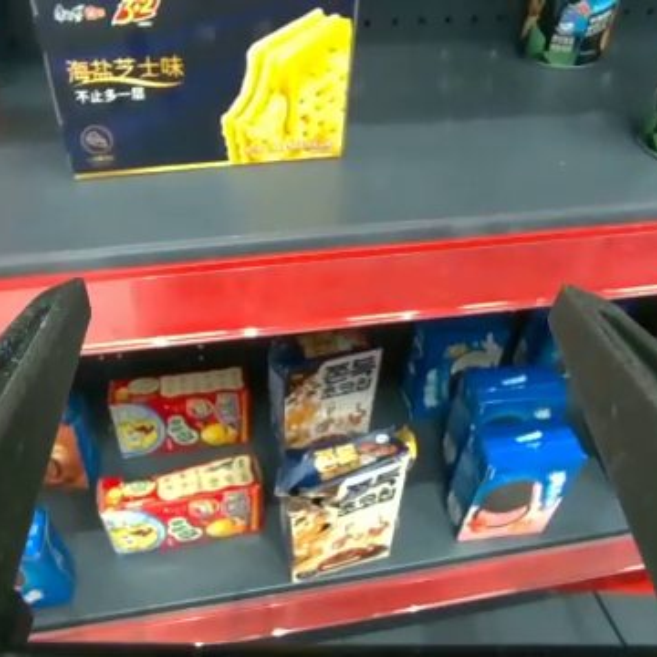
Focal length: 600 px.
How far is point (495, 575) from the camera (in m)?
0.602
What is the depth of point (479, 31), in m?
0.508
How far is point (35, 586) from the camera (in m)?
0.534
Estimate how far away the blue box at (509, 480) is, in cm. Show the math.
Actual size ≈ 11.7 cm
Endpoints: (449, 485), (575, 475)
Size in pixels = sqrt((575 - 449)^2 + (485 - 475)^2) = 126 px
Distance from the camera = focal length * actual size / size in pixels = 600 * 11.7 / 126 = 55.7 cm
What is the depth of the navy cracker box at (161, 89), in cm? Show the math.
Actual size ≈ 15.5 cm
Endpoints: (52, 89), (347, 89)
Size in pixels = 347 - 52 = 295 px
Distance from the camera = focal length * actual size / size in pixels = 600 * 15.5 / 295 = 31.5 cm
